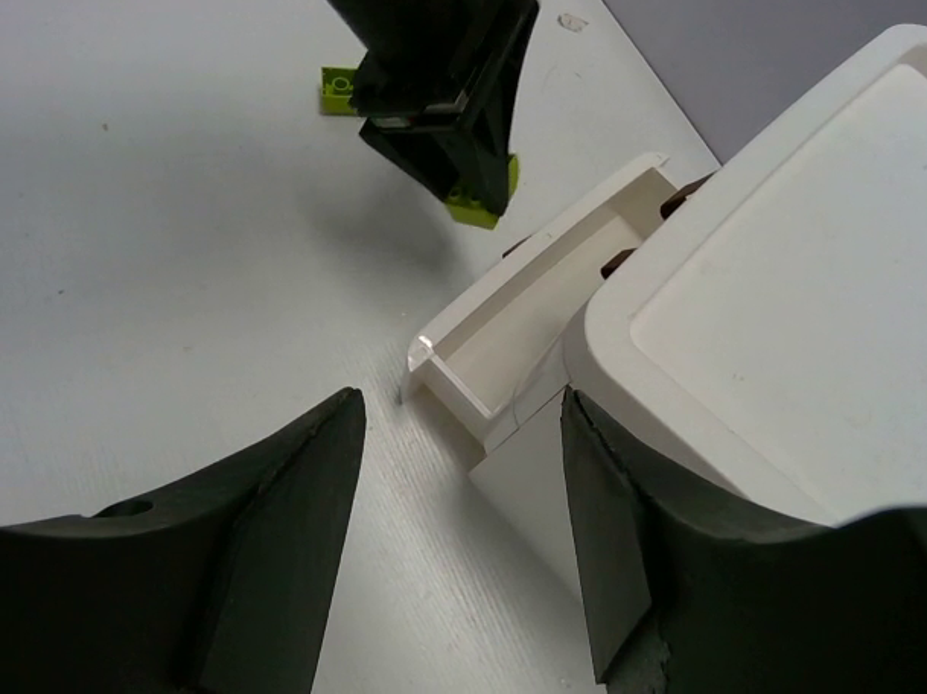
How much more forward travel do the fingers need to be level with the small yellow-green studded plastic brick at x=337, y=78 in centimeters?

39.9 cm

Which way to the small yellow-green studded plastic brick at x=337, y=78 from the tool tip, left or right?

Left

